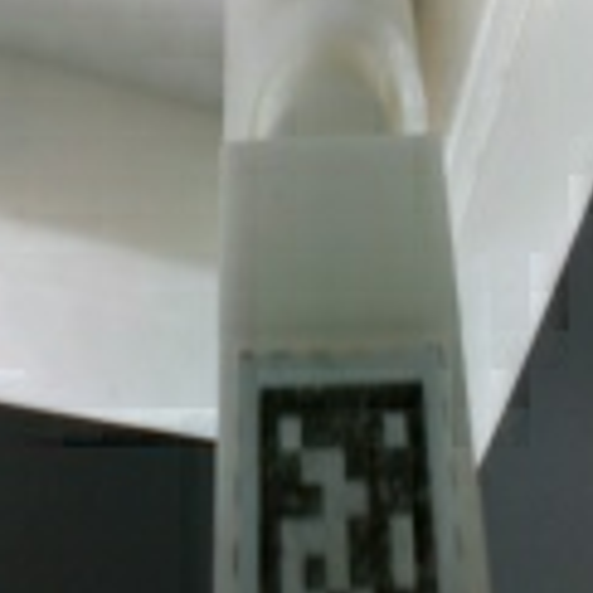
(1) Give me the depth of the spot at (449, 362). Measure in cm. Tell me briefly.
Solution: In camera coordinates, the spot at (449, 362) has a depth of 9.0 centimeters.
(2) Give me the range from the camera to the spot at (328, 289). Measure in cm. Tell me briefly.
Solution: The spot at (328, 289) appears at a camera distance of 9.8 centimeters.
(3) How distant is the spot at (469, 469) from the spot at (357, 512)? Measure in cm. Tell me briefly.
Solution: The Euclidean distance from the spot at (357, 512) to the spot at (469, 469) measures 1.3 centimeters.
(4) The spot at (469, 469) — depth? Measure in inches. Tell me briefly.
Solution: From where the picture was taken, the spot at (469, 469) is about 3.3 inches away.
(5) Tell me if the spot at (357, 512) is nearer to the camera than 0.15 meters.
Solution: Yep
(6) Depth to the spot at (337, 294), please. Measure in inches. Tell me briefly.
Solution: The distance from the camera to the spot at (337, 294) is 3.8 inches.
